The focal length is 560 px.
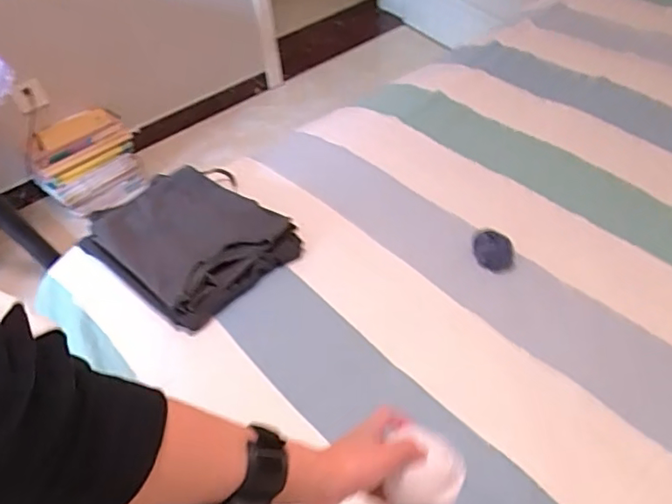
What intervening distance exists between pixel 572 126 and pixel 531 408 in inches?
25.09

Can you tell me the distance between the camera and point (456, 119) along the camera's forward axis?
45.41 inches

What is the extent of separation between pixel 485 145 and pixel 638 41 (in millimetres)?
527

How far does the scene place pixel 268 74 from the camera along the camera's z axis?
8.186 feet

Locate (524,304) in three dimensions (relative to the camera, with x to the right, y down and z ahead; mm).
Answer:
(299, 84, 886)

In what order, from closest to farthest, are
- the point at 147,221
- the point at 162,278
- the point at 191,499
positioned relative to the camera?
the point at 191,499, the point at 162,278, the point at 147,221

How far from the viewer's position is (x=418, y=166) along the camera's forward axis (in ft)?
3.53

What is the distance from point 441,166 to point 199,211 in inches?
18.27

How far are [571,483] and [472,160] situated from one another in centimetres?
62.3

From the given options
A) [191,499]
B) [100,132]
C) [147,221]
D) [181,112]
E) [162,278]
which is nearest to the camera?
[191,499]

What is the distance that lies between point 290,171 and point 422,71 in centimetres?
43.0

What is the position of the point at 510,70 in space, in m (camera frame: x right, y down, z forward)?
(0.422, -0.441, 1.356)

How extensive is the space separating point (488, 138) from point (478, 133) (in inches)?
0.87

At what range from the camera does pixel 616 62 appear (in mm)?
1332

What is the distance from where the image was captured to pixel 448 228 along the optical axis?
3.221ft

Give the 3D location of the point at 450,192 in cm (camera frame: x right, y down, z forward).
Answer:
(21.5, -11.2, 104.6)

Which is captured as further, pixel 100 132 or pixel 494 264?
pixel 100 132

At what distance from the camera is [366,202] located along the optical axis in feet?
3.69

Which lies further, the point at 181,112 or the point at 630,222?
the point at 181,112

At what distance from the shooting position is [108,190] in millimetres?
2034

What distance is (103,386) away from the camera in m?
0.37

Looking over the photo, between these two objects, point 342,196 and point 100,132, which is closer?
point 342,196

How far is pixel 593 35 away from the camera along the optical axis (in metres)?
1.33
